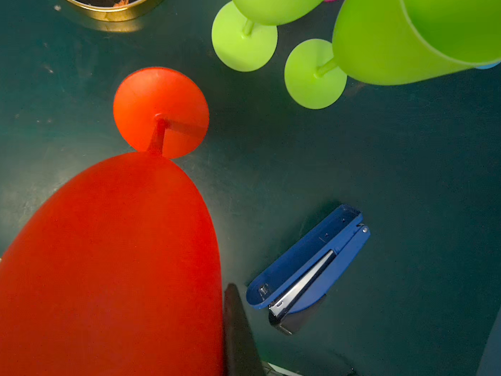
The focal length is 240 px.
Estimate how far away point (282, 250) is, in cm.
28.9
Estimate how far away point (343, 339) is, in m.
0.299
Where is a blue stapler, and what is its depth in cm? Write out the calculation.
Pixel: (290, 287)
Edges: (268, 312), (361, 213)
Apparent size = √((361 - 268)² + (312 - 213)²) = 136 px
Actual size ≈ 14.2 cm
Distance = focal length · actual size / apparent size = 240 · 14.2 / 136 = 25.1 cm
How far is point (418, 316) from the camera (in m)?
0.305
